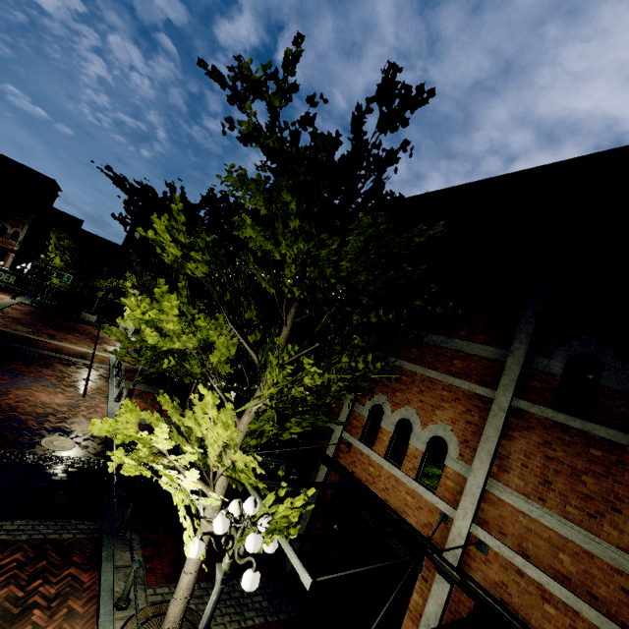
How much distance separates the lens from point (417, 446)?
7.42 meters

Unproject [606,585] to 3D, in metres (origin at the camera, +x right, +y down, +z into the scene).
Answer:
(4.17, 3.86, 4.49)

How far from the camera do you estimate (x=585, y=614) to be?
4.49 m

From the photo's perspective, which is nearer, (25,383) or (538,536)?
(538,536)

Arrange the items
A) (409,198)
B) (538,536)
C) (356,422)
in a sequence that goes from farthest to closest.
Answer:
1. (409,198)
2. (356,422)
3. (538,536)

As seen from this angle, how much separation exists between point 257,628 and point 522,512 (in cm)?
621

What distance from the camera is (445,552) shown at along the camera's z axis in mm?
6055

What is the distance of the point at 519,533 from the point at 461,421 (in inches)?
81.3

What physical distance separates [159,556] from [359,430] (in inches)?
233

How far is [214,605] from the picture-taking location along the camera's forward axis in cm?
469

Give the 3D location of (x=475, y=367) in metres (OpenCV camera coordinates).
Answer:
(3.60, 1.18, 7.05)

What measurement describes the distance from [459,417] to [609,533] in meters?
2.74

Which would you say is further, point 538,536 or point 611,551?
point 538,536

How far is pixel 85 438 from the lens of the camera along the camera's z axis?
11.8 metres

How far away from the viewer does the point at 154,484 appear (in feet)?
34.6

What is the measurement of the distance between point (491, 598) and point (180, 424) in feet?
20.4

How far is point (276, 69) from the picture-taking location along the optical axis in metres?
3.63

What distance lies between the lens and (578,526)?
194 inches

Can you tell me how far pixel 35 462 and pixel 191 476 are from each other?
863 cm

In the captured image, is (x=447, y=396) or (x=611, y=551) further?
(x=447, y=396)

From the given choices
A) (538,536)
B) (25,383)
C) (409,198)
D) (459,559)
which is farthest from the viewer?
(25,383)

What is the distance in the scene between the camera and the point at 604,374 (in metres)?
5.29

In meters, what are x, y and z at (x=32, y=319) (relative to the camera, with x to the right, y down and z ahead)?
(-22.72, 0.44, 25.38)
